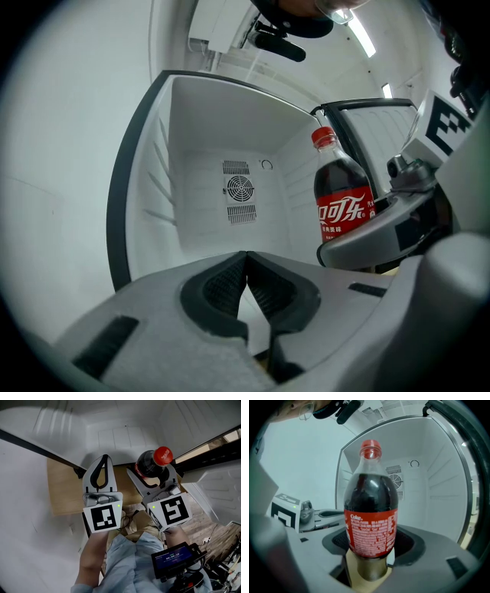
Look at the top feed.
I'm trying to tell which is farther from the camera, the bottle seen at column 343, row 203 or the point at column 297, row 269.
I think the bottle seen at column 343, row 203.
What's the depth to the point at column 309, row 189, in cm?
31.1 centimetres, roughly.
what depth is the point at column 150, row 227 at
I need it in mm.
It's roughly 107 millimetres from the lens.
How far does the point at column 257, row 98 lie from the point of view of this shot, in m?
0.203 metres, roughly.
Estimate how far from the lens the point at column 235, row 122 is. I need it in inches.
Depth: 10.2 inches.
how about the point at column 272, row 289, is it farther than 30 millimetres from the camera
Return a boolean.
True
